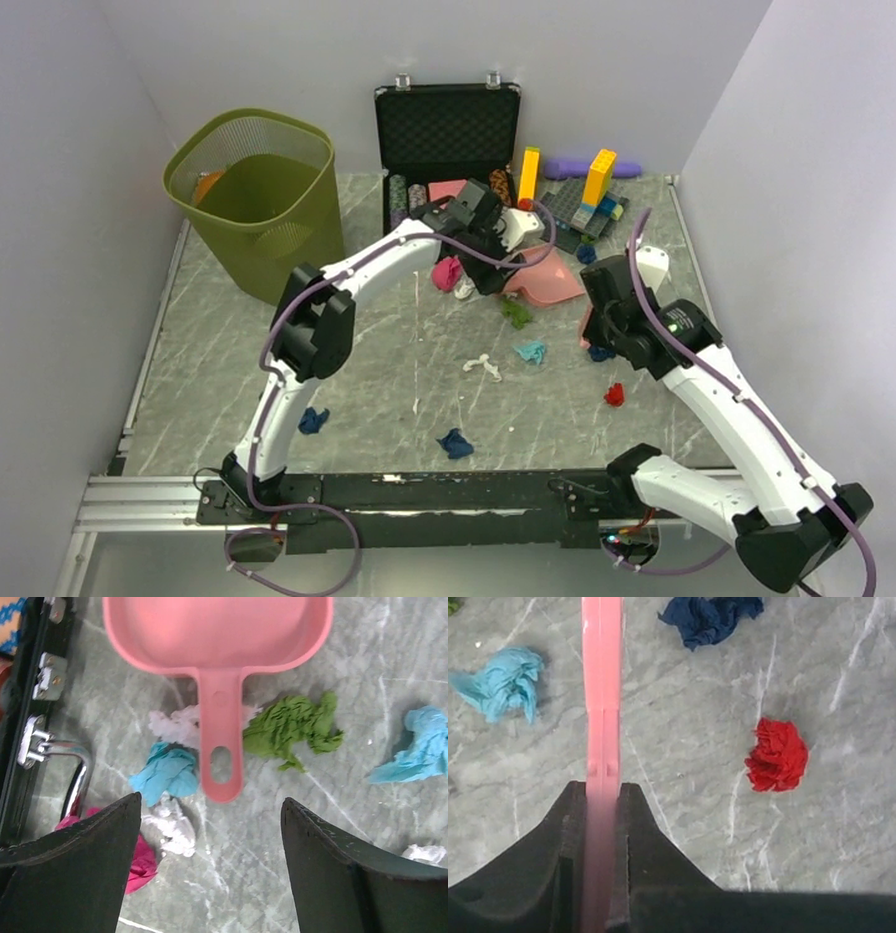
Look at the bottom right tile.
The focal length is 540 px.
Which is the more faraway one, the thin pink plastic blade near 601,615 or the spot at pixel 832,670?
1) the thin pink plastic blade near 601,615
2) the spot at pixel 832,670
2)
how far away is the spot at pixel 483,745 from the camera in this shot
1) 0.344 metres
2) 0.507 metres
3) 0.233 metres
1)
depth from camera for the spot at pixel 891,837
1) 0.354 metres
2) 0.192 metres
1)
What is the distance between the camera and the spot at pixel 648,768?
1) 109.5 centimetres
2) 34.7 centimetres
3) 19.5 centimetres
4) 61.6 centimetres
2)
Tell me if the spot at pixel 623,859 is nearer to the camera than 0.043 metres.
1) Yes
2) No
2)
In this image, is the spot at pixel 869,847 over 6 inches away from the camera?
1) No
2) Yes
2)
